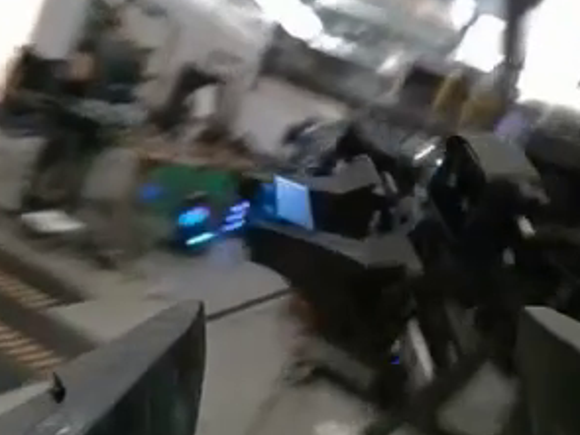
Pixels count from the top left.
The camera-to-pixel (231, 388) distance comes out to 3.24 metres.
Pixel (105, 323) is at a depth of 3.42 metres.
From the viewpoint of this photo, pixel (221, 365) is 3.47 metres away.
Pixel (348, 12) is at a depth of 4.85 metres.
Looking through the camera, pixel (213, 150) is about 5.22 metres away.
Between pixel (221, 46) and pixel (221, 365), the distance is 2.73 metres.
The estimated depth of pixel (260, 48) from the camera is 5.10 metres.
